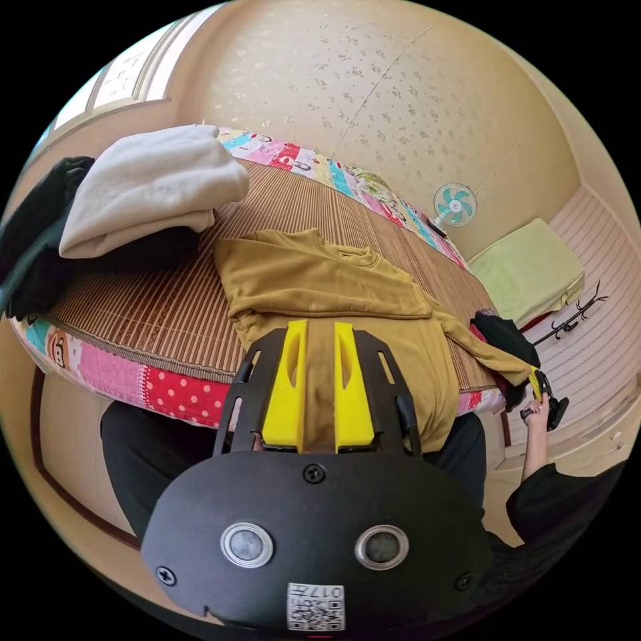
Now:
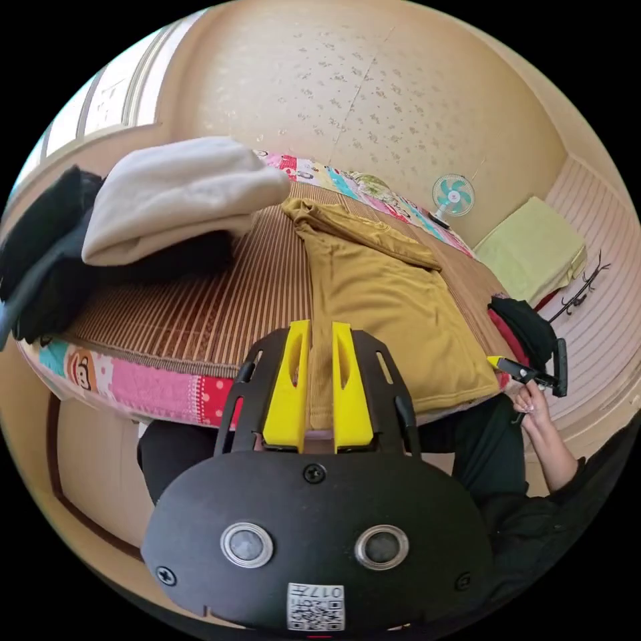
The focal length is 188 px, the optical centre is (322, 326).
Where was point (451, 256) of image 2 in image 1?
[440, 265]
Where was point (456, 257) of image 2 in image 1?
[446, 267]
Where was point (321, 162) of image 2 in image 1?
[325, 154]
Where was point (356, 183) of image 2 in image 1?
[356, 179]
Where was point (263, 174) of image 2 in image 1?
[224, 171]
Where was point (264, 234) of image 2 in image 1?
[237, 226]
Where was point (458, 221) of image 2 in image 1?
[456, 231]
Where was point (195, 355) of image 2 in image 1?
[145, 346]
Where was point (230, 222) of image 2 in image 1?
[187, 218]
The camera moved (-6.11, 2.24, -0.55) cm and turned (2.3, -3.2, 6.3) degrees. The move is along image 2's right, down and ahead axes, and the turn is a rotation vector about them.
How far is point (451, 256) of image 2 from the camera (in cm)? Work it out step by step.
Same point in image 1: (440, 265)
Lens distortion: too large to triangulate
Estimated depth ≈ 87.1 cm
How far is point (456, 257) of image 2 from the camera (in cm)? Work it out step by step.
Same point in image 1: (446, 267)
Lens distortion: too large to triangulate
Estimated depth ≈ 92.3 cm
